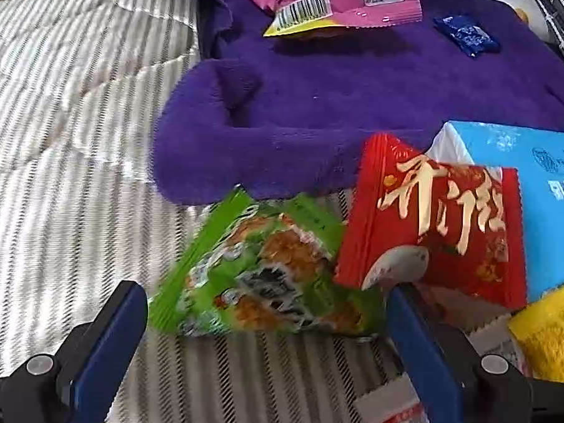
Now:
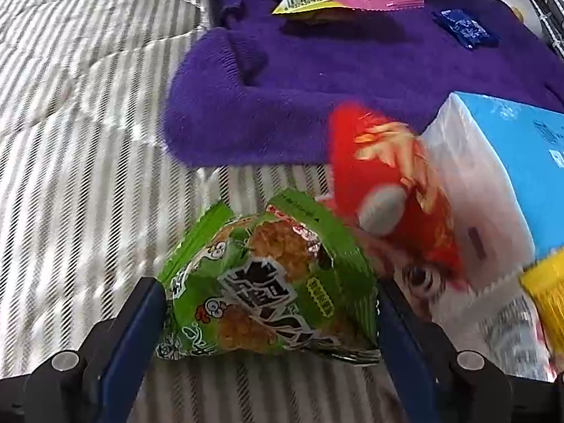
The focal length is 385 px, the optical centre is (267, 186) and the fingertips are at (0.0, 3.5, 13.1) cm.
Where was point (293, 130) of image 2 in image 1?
[282, 166]
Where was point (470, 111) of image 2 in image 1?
[465, 143]
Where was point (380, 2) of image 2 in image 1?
[375, 17]
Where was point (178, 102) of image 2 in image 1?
[166, 142]
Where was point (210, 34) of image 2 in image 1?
[199, 66]
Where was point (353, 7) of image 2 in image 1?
[347, 24]
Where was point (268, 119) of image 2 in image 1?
[256, 157]
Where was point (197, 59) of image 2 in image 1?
[184, 95]
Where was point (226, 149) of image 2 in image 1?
[215, 187]
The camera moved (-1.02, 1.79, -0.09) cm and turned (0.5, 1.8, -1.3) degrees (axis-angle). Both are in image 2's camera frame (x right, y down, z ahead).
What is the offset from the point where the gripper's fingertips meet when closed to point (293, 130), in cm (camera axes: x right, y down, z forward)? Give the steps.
Match in image 1: (282, 166)
Lens distortion: small
With the camera's turn undone = (282, 166) rotated by (-0.5, -1.8, 1.3) degrees = (270, 170)
Disparity in y = 170 - 130 = 40 px
Pixels from centre = 170 - 186 = -16 px
Depth = (focal length * move down - pixels from centre * move ahead) / disparity = (385 * 1.79 - (-16) * (-0.09)) / 40 = (689.15 - 1.44) / 40 = 687.71 / 40 = 17.2 cm
Right of the camera = (x - centre x) * depth / focal length = (293 - 267) * 17.2 / 385 = 1.2 cm
Down from the camera = (y - centre y) * depth / focal length = (130 - 186) * 17.2 / 385 = -2.5 cm
From the fingertips = (right, down, depth) - fingertips = (1.2, -2.5, 17.2) - (0.0, 3.5, 13.1) = (1.2, -6.0, 4.1) cm
Would closing now pinch that exact spot? no
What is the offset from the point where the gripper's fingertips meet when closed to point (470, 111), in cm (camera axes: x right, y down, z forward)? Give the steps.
Match in image 1: (465, 143)
Lens distortion: too large to triangulate
Depth by eye: about 15.0 cm
Right of the camera: about 9.0 cm
Down from the camera: about -3.3 cm
From the fingertips = (right, down, depth) - fingertips = (9.0, -3.3, 15.0) - (0.0, 3.5, 13.1) = (9.0, -6.8, 1.9) cm
Would closing now pinch that exact spot? no
